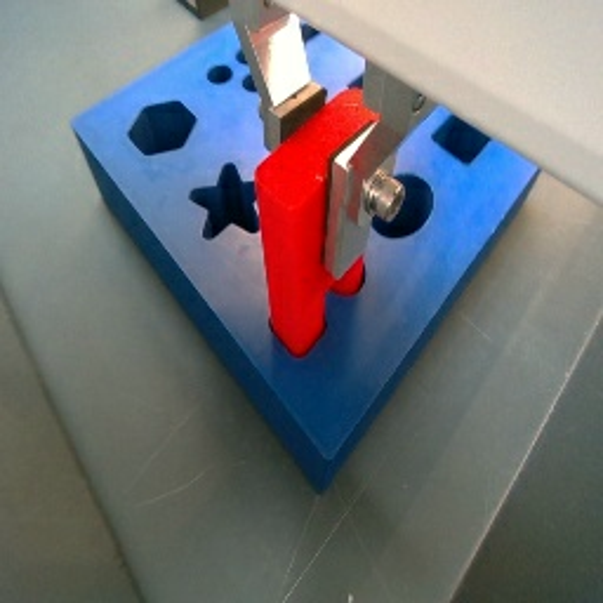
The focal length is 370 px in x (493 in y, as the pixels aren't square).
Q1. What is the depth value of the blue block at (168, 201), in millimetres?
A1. 212 mm.

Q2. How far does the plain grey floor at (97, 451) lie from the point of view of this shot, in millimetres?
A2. 202 mm.

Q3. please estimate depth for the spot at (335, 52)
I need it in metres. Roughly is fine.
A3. 0.28 m.

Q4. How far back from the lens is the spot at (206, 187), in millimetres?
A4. 217 mm.

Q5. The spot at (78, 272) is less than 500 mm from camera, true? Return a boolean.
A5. True

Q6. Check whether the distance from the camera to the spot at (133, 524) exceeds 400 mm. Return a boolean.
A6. False

